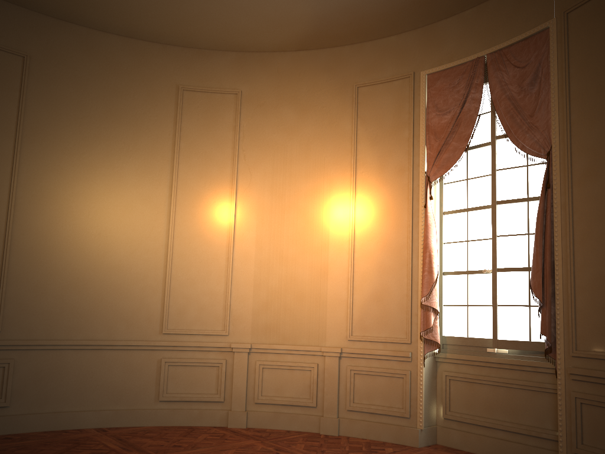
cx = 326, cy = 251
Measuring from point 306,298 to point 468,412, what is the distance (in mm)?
2005

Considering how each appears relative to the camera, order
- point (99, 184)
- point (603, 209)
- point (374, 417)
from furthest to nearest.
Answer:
1. point (99, 184)
2. point (374, 417)
3. point (603, 209)

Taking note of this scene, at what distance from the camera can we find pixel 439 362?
5.25m

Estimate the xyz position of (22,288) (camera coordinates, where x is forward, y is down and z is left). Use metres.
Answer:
(5.19, 0.37, 3.02)

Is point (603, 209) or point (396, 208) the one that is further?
point (396, 208)

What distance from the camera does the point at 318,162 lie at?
19.2 ft

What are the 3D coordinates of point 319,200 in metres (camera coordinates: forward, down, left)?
(5.80, -0.57, 0.08)

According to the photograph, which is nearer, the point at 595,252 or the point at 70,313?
the point at 595,252

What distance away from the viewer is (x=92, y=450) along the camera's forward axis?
4.52m

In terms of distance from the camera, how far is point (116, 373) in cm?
552

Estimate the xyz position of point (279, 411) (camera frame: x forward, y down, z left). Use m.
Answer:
(5.62, 1.71, 0.51)

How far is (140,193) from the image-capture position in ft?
19.0

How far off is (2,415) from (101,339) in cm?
110

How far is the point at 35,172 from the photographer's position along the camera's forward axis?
5.33 m

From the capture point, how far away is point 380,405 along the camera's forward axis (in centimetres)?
527

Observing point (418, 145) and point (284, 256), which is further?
point (284, 256)

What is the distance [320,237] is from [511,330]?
2203 mm

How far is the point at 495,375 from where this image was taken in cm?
478

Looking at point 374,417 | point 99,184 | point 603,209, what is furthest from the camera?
point 99,184

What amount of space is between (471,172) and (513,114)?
72 centimetres

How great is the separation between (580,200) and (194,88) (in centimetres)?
428

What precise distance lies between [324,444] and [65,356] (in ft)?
9.10

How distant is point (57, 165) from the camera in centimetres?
546
